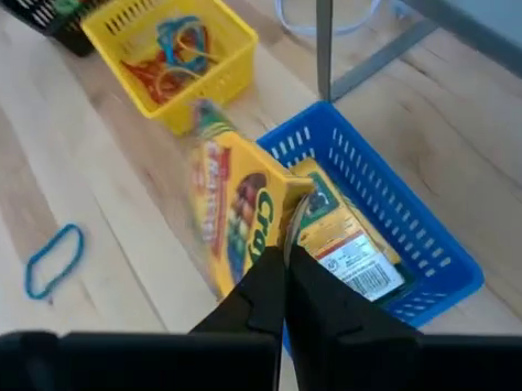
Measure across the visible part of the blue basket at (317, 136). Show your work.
True size ~ 15.2 cm
Edge pixels: (299, 115), (447, 308)
Apparent size = sqrt((447 - 299)**2 + (308 - 115)**2) = 243 px
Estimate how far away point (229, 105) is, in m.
0.343
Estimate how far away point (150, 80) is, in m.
0.355
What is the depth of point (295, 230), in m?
0.103
